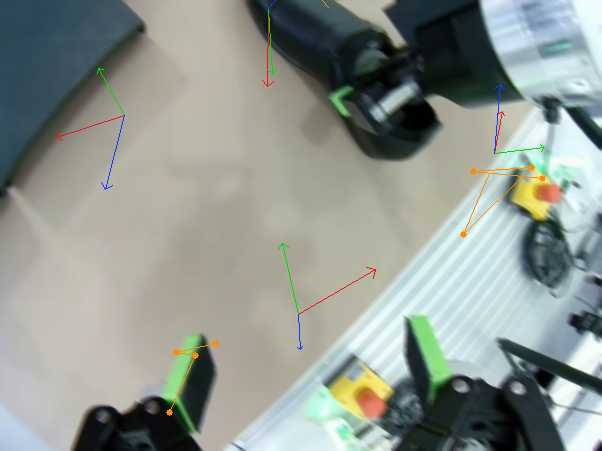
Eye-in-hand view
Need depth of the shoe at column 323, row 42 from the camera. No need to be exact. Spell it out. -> Two hundred ninety-six millimetres.
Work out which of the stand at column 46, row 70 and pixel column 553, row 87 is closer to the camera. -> Pixel column 553, row 87.
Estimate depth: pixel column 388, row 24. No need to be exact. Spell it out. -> Three hundred eighty-seven millimetres.
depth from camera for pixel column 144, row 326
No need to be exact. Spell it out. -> Three hundred fifty-five millimetres.
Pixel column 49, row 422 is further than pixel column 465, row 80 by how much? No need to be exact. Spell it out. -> One hundred sixty millimetres.
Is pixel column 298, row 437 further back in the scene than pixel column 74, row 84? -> Yes.
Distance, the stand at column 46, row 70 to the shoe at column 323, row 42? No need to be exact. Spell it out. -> Two hundred fifty-seven millimetres.
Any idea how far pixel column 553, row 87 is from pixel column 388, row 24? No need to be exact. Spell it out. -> Three hundred eleven millimetres.
